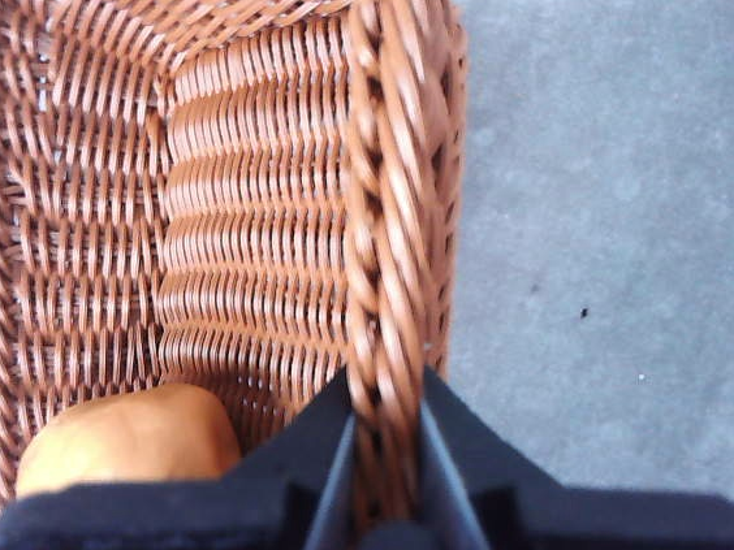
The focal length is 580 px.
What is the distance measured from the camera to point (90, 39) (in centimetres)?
22.1

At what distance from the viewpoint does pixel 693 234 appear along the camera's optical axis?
24.7 centimetres

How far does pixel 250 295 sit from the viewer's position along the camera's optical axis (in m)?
0.20

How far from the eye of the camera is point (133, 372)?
0.740 feet

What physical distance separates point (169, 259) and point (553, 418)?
176 mm

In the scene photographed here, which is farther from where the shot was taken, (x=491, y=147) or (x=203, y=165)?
(x=491, y=147)

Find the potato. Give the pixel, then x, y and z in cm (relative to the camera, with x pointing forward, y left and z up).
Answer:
[130, 434], at (17.1, 6.6, -4.5)

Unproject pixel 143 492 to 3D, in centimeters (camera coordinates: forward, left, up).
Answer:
(5.9, 2.2, -2.1)

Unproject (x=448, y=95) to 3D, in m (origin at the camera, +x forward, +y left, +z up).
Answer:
(0.125, -0.018, 0.039)

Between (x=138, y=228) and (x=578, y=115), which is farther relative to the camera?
(x=578, y=115)

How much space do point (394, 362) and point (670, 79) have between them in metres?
0.23

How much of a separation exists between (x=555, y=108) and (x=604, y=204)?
0.181 ft

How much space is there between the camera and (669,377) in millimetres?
242

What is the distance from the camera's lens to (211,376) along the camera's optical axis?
20.9 centimetres

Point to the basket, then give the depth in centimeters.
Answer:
(227, 208), 21.2 centimeters

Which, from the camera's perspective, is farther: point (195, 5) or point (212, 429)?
point (195, 5)

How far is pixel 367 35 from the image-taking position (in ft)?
0.34

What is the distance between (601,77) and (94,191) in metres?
0.23

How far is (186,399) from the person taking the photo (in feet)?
0.62
